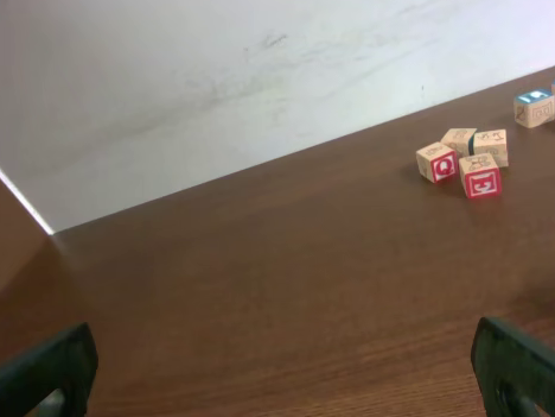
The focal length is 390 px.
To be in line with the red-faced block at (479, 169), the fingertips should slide 182 millimetres right.
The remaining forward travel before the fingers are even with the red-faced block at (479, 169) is 269 millimetres.
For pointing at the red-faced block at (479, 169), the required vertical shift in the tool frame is down.
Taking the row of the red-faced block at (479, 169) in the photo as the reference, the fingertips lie below it.
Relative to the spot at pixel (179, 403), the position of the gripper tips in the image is higher.
